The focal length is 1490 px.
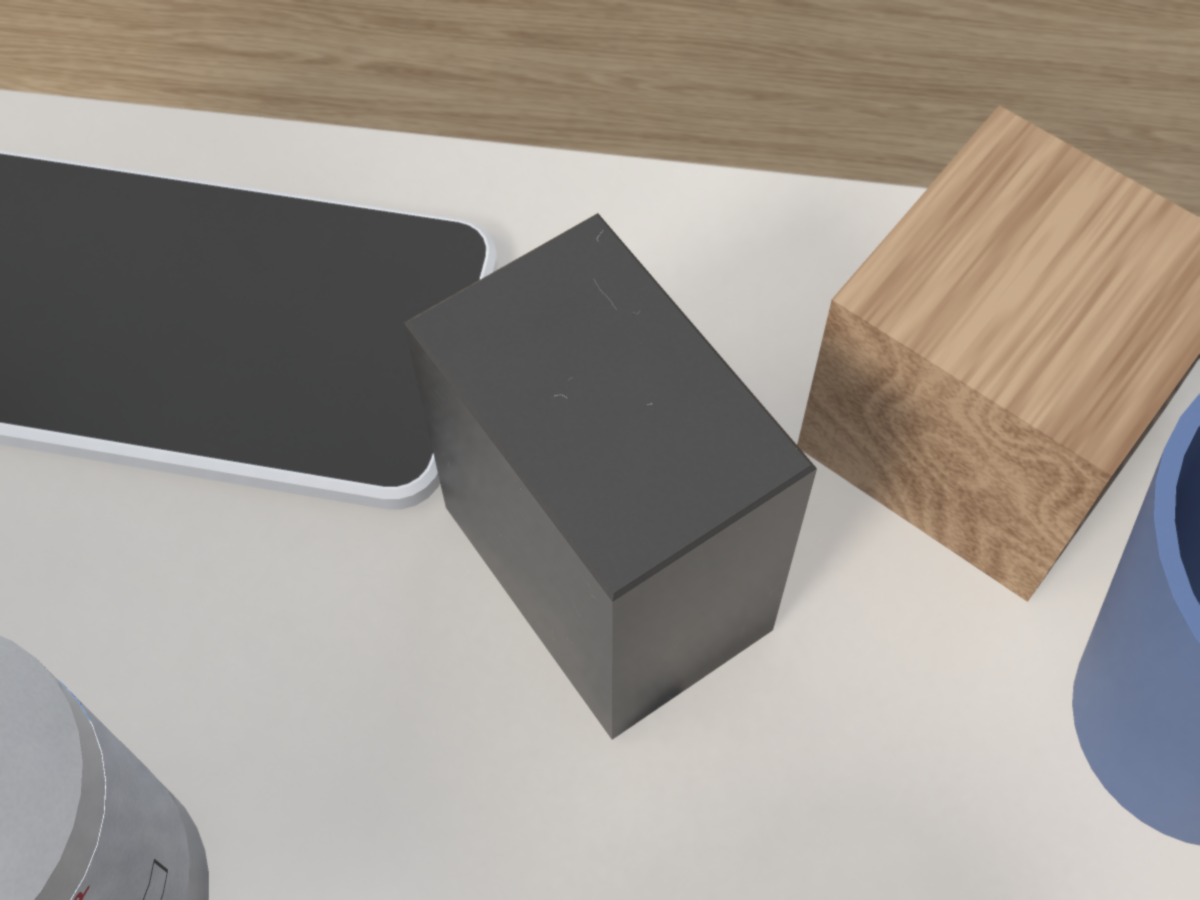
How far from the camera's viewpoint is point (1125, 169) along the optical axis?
117.3 cm

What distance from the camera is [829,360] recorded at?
0.28 m

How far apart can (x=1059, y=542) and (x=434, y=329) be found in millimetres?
123

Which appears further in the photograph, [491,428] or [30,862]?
[491,428]

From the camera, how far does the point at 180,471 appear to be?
12.29 inches

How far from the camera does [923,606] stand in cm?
30.1

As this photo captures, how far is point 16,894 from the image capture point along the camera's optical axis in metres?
0.20

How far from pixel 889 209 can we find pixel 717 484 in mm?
139

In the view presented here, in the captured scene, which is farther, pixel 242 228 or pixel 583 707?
pixel 242 228

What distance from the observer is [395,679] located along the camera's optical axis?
29.4cm

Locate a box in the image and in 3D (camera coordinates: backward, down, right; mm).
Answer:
(609,469), at (-233, 3, 1)

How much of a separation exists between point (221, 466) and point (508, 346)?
0.303 ft

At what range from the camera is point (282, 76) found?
1.22m

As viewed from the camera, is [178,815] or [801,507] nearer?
[801,507]

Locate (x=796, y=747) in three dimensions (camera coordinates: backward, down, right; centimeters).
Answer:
(-28.7, 5.7, 3.8)

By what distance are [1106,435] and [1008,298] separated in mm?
31

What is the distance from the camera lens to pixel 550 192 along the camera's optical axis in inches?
13.75

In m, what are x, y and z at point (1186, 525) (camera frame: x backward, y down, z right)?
(-0.266, 0.014, 0.105)
